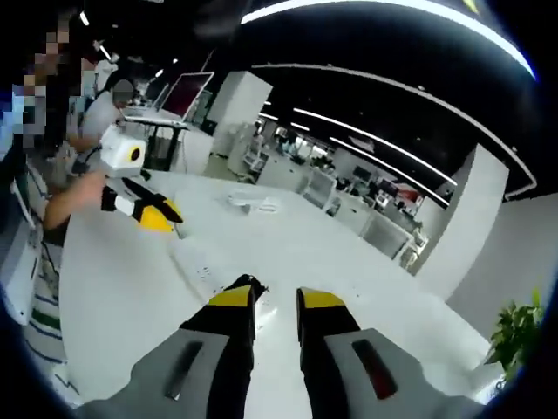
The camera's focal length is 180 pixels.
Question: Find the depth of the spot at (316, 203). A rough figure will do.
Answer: 246 centimeters.

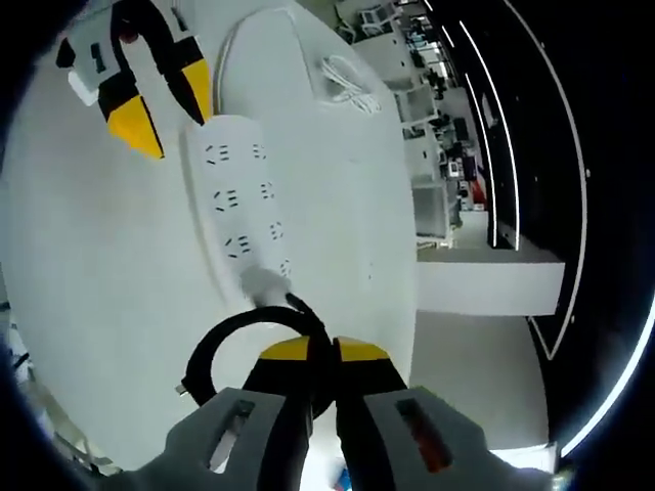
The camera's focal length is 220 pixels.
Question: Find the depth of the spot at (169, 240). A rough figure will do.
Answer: 16 centimeters.

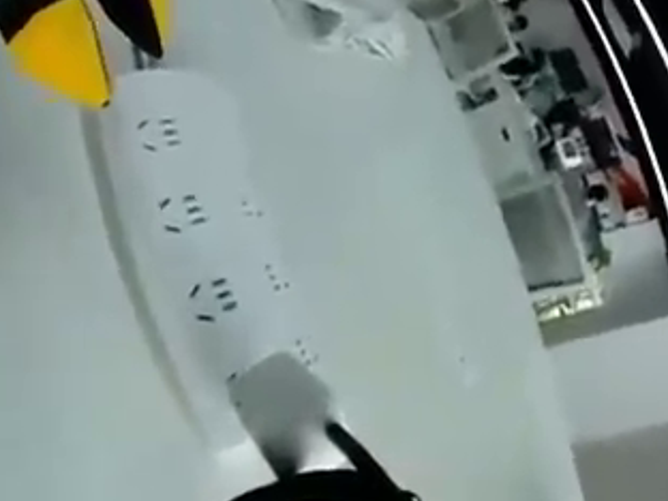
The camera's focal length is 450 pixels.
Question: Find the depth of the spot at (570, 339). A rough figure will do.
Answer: 240 centimeters.

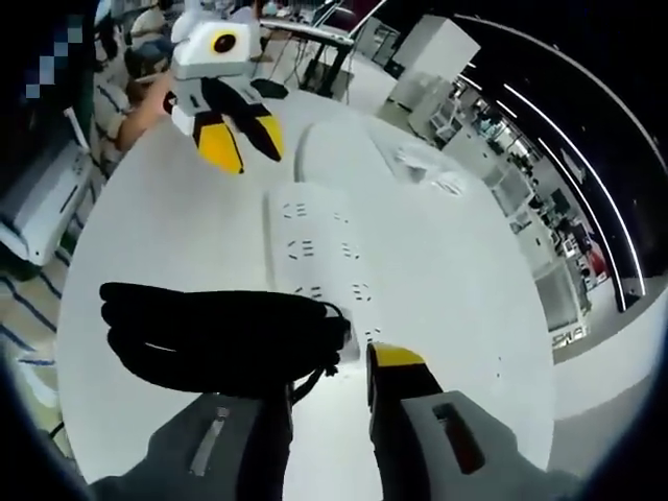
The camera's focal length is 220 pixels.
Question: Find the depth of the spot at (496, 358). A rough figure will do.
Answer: 28 centimeters.

